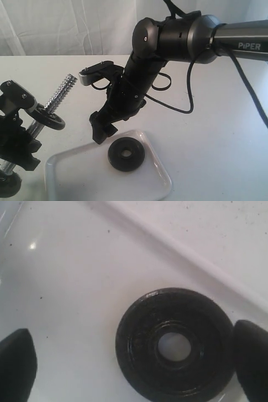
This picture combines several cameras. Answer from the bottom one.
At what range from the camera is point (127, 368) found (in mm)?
209

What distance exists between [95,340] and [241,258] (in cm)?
12.9

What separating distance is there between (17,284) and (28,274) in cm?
1.3

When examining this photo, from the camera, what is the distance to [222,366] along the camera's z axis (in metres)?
0.200

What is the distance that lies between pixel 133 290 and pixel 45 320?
80 millimetres

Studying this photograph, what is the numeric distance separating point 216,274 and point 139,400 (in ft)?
0.378

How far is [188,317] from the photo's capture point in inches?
7.90

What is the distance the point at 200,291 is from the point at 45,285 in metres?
0.128

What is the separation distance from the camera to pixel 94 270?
22.1cm

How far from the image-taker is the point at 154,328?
0.674ft

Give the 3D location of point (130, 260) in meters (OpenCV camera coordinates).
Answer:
(-0.003, -0.033, 0.216)

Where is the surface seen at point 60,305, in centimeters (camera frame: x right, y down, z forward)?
(-6.2, 0.4, 22.9)

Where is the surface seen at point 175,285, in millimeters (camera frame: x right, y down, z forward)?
(32, -12, 210)

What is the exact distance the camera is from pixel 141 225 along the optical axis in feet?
0.692

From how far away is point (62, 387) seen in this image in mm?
234

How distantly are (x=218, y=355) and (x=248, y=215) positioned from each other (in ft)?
0.338

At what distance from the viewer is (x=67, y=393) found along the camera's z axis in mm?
234

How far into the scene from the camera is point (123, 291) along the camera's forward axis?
0.219m
